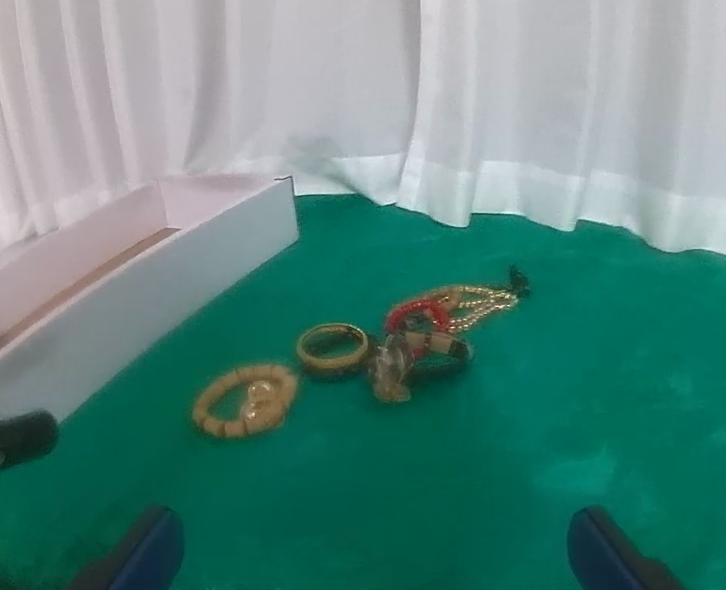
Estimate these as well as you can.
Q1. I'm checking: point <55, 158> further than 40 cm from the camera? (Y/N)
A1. Y

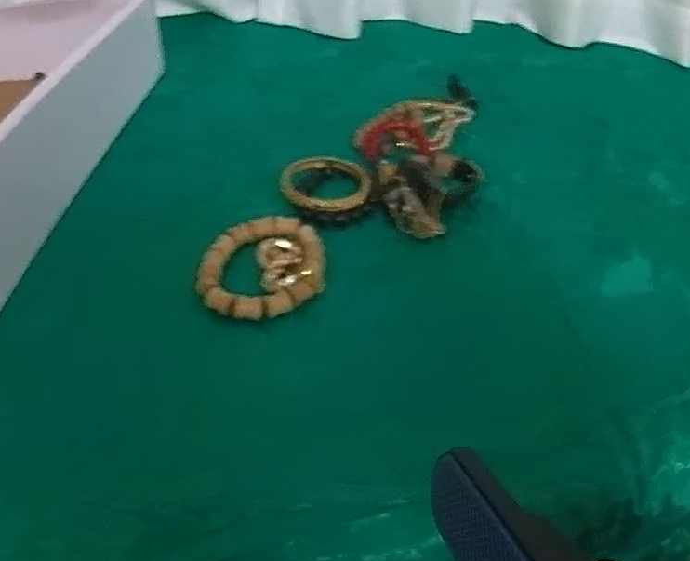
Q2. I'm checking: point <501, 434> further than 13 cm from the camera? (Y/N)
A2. Y

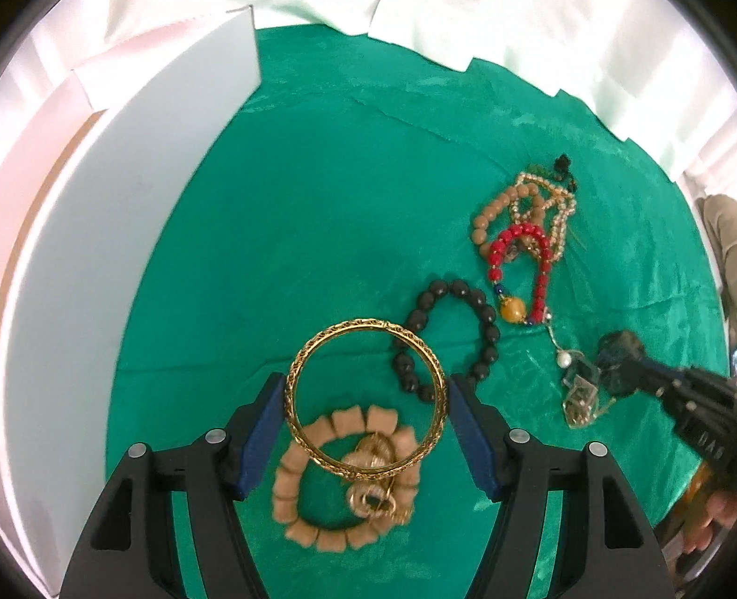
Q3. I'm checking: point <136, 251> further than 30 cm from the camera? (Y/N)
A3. N

